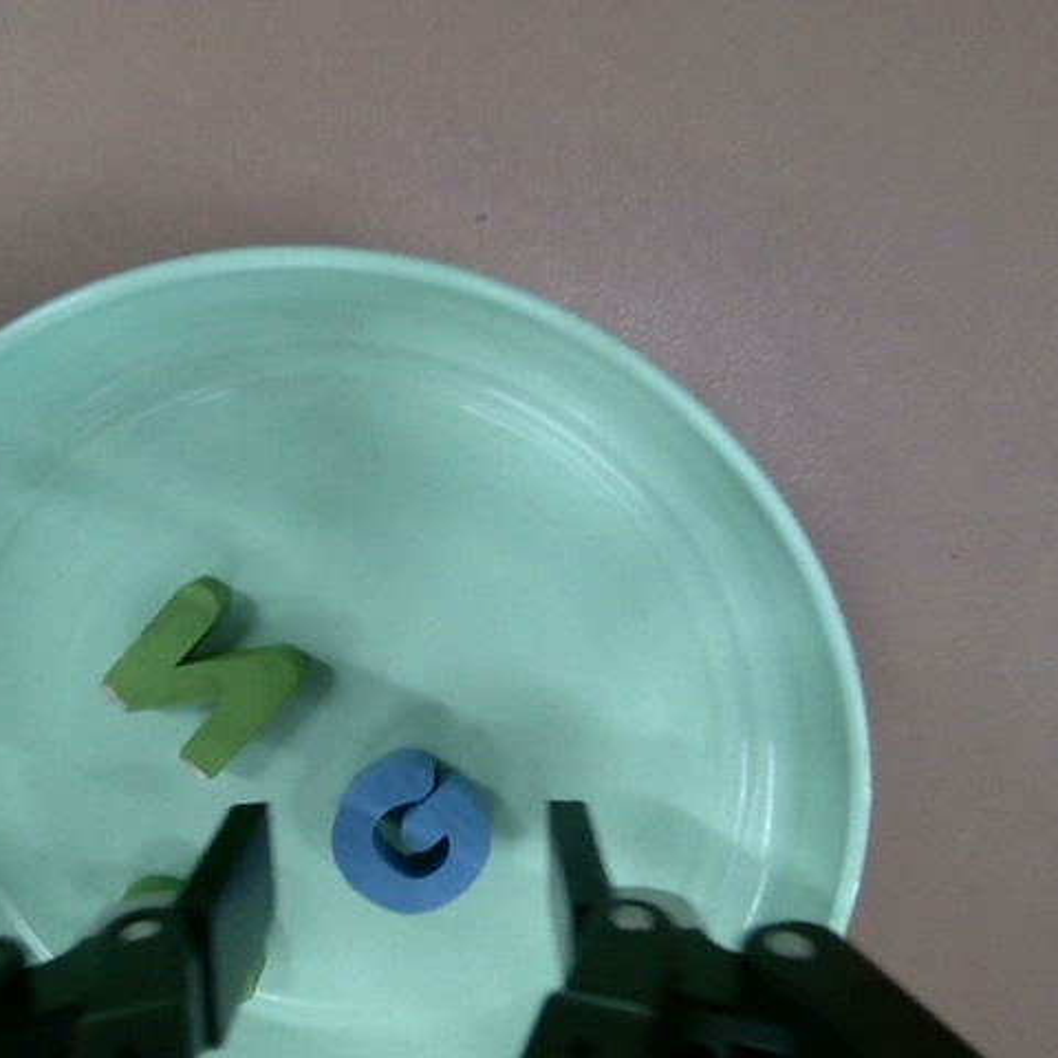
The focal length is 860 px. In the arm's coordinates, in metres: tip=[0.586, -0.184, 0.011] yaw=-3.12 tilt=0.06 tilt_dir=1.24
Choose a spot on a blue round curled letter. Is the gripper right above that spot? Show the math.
Blue round curled letter: at (411, 832)
Where the gripper would land: (409, 828)
Gap right in the image ≈ 0.000 m
Gap up in the image ≈ -0.001 m
Image right, in the arm's axes = (cos(yaw), sin(yaw)) = (cos(-3.12), sin(-3.12)) = (-1.000, -0.022)
Image up, in the arm's axes = (-sin(yaw), cos(yaw)) = (0.022, -1.000)
Move = gap right × image right + gap up × image up = 0.000 × (-1.000, -0.022) + (-0.001) × (0.022, -1.000) = (0.000, 0.001) m
Goal = tip + move = (0.586, -0.184) + (0.000, 0.001) = (0.586, -0.183) m
Distance to move = √(0.000² + 0.001²) = 0.001 m
Lined up (within 0.02 m)? 0.001 < 0.02, so yes
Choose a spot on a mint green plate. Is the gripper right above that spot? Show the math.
Mint green plate: at (549, 585)
Where the gripper would land: (409, 828)
Gap right in the image ≈ 0.028 m
Gap up in the image ≈ 0.048 m
Image right, in the arm's axes = (cos(yaw), sin(yaw)) = (cos(-3.12), sin(-3.12)) = (-1.000, -0.022)
Image up, in the arm's axes = (-sin(yaw), cos(yaw)) = (0.022, -1.000)
Move = gap right × image right + gap up × image up = 0.028 × (-1.000, -0.022) + 0.048 × (0.022, -1.000) = (-0.027, -0.049) m
Goal = tip + move = (0.586, -0.184) + (-0.027, -0.049) = (0.559, -0.233) m
Distance to move = √((-0.027)² + (-0.049)²) = 0.056 m
Lined up (within 0.02 m)? 0.056 ≥ 0.02, so no
